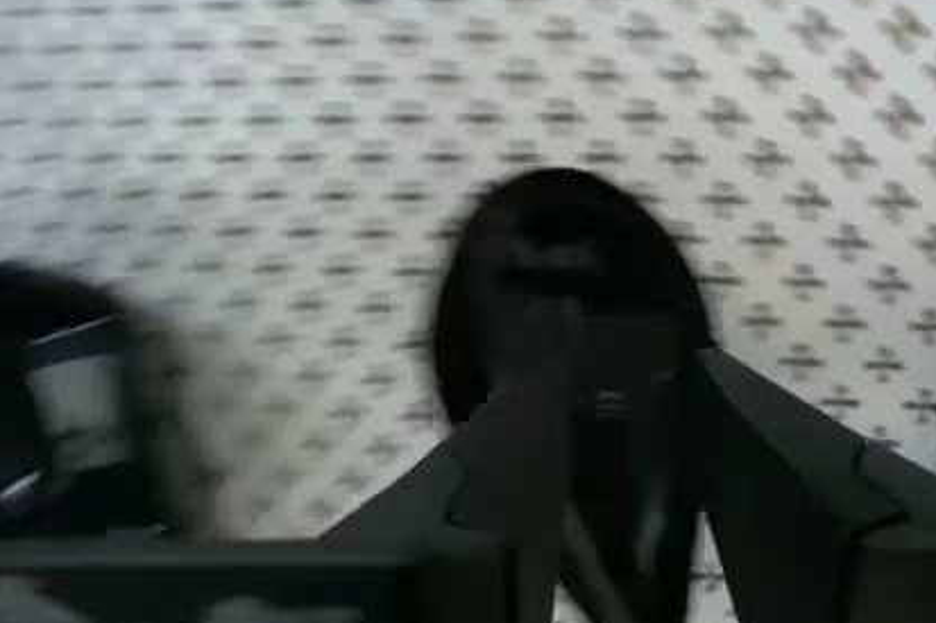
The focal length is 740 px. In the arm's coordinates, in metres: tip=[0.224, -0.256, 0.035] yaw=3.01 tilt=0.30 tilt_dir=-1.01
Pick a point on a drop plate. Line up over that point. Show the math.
Drop plate: pixel (567, 279)
Going straight down, the gripper lands at: (659, 353)
Error right in the image ≈ -0.017 m
Error up in the image ≈ 0.012 m
Image right, in the arm's axes = (cos(yaw), sin(yaw)) = (cos(3.01), sin(3.01)) = (-0.991, 0.131)
Image up, in the arm's axes = (-sin(yaw), cos(yaw)) = (-0.131, -0.991)
Move = error right × image right + error up × image up = -0.017 × (-0.991, 0.131) + 0.012 × (-0.131, -0.991) = (0.015, -0.014) m
Goal = tip + move = (0.224, -0.256) + (0.015, -0.014) = (0.239, -0.270) m
Distance to move = √(0.015² + (-0.014)²) = 0.021 m
Lined up to begin with (within 0.02 m)? 0.021 ≥ 0.02, so no
